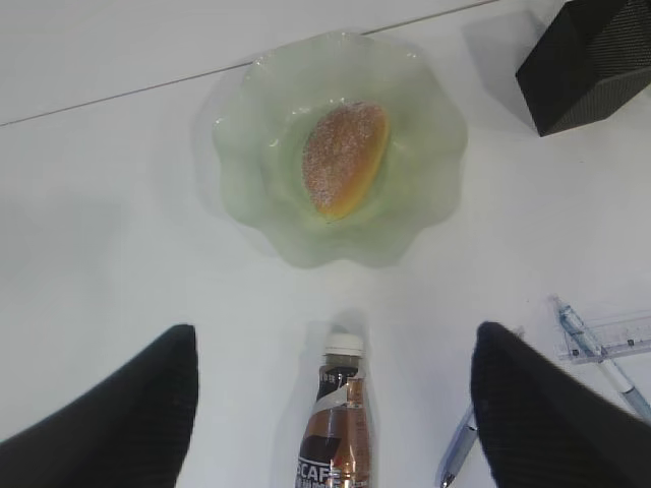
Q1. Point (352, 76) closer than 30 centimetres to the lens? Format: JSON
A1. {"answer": false}

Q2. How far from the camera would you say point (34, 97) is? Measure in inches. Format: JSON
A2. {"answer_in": 19.6}

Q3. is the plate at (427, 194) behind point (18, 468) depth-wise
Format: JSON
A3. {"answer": true}

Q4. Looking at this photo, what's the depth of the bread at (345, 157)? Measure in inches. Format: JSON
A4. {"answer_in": 16.3}

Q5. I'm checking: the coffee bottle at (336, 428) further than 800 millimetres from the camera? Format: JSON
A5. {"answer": false}

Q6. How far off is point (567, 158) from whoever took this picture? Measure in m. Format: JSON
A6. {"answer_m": 0.487}

